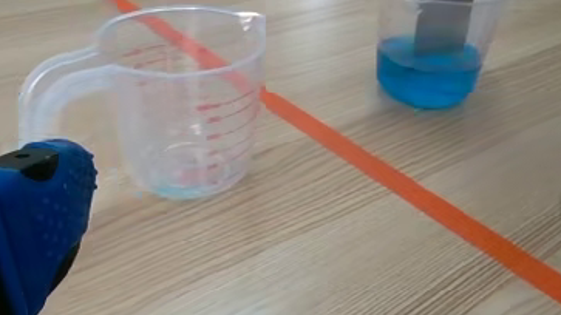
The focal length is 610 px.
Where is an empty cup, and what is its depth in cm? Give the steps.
Location: (181, 98)
Edge pixels: (23, 89), (258, 108)
Apparent span = sqrt((258 - 23)^2 + (108 - 89)^2) = 236 px
Real span: about 11.9 cm
Distance from the camera = focal length * real span / apparent span = 610 * 11.9 / 236 = 30.8 cm
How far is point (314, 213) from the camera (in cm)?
34.5
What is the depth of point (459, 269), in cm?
31.3
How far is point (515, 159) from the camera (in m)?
0.406
